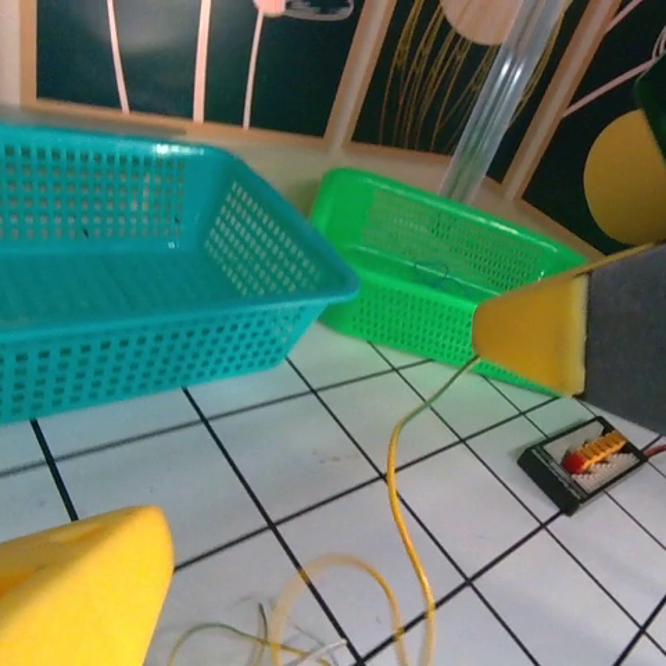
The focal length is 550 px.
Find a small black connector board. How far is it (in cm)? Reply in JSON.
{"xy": [544, 461], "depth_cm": 49.1}
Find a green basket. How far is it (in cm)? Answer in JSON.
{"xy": [430, 255], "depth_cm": 73.8}
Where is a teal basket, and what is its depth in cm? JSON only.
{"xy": [143, 267], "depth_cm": 51.9}
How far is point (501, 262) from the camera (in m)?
0.749
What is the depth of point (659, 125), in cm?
18.4
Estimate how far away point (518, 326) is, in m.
0.162
